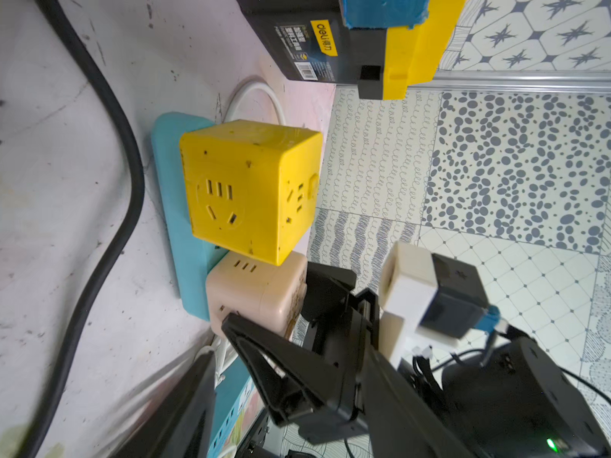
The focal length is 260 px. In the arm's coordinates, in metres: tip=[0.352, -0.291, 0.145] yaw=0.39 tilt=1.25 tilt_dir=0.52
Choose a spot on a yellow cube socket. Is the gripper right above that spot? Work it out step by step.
Yellow cube socket: pixel (251, 164)
Going straight down, the gripper lands at: (59, 298)
Error right in the picture ≈ 0.043 m
Error up in the picture ≈ 0.063 m
Picture right, in the arm's axes = (cos(yaw), sin(yaw)) = (cos(0.39), sin(0.39)) = (0.925, 0.380)
Picture up, in the arm's axes = (-sin(yaw), cos(yaw)) = (-0.380, 0.925)
Move = error right · picture right + error up · picture up = 0.043 · (0.925, 0.380) + 0.063 · (-0.380, 0.925) = (0.016, 0.075) m
Goal = tip + move = (0.352, -0.291) + (0.016, 0.075) = (0.368, -0.216) m
Length of the move = √(0.016² + 0.075²) = 0.077 m
Lined up (within 0.02 m)? 0.077 ≥ 0.02, so no
